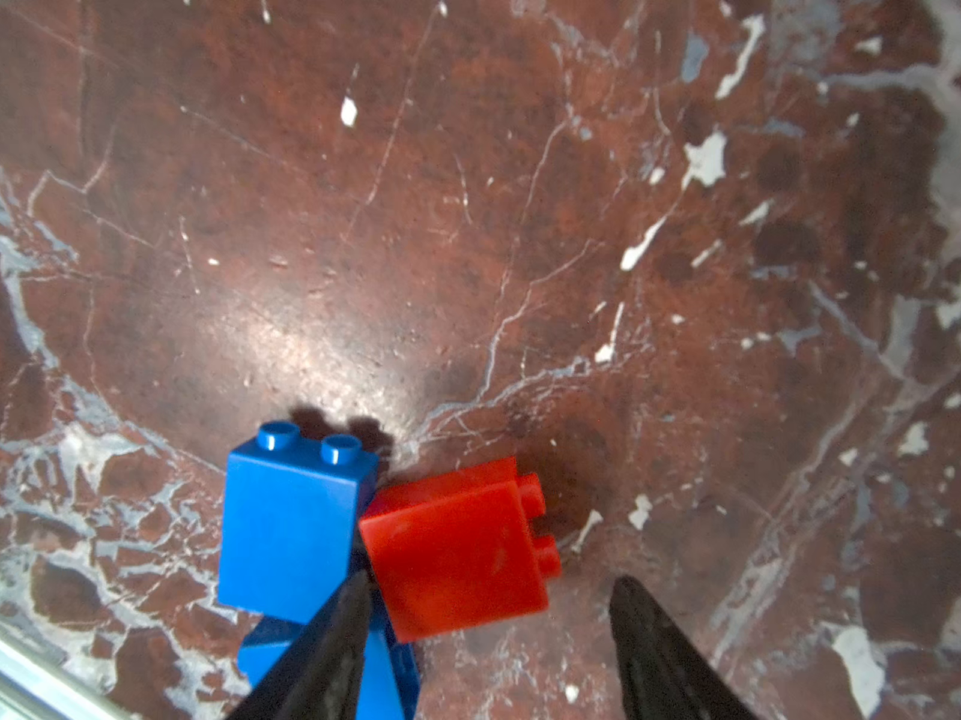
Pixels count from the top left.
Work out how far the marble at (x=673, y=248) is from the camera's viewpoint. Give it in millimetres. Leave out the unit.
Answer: 96
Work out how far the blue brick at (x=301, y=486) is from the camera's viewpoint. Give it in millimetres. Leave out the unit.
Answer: 94
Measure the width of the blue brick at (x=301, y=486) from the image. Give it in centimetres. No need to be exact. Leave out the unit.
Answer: 3
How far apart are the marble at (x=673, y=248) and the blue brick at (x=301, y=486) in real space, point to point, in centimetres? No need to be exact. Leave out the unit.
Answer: 10
